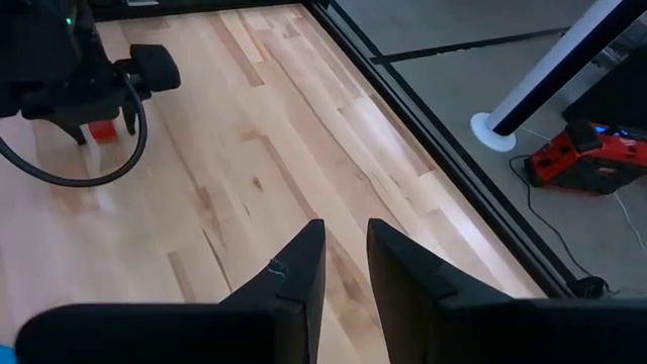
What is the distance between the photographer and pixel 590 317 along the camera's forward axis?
0.04 m

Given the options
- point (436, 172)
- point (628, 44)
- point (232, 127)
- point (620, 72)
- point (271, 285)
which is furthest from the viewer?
point (628, 44)

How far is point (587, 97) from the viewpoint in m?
2.13

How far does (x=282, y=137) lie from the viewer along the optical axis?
47.8cm

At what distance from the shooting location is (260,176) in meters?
0.43

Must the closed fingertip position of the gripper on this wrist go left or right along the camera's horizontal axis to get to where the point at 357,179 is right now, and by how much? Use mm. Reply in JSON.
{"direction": "right", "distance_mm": 39}

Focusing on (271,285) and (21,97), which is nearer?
(271,285)

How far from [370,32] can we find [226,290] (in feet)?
7.54

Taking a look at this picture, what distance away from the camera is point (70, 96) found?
30.2 cm

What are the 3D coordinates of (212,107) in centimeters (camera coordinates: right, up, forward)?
(-15.9, 10.5, 47.5)

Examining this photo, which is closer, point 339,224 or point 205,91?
point 339,224

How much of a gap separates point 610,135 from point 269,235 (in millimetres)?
1889

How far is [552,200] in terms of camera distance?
1824mm

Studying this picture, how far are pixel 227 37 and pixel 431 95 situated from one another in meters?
1.74

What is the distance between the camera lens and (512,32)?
2.85m

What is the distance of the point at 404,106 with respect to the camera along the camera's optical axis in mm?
564

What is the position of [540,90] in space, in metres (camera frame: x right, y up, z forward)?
(1.100, 0.452, 1.645)

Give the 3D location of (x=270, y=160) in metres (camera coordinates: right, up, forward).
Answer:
(-0.072, 0.027, 0.450)

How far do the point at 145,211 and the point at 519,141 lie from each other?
7.248 ft

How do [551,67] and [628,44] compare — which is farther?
[628,44]

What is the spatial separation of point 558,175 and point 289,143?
5.937 ft

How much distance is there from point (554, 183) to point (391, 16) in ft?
5.34

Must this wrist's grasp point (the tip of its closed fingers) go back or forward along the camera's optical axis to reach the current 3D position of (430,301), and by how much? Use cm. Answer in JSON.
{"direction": "back", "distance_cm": 4.7}

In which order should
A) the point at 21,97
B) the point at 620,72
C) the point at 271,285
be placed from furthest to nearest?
the point at 620,72, the point at 21,97, the point at 271,285

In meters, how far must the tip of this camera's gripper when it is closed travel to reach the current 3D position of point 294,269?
0.04

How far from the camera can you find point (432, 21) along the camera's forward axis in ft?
8.55

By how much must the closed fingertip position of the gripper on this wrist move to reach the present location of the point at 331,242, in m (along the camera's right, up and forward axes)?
(0.000, -0.058, 0.297)
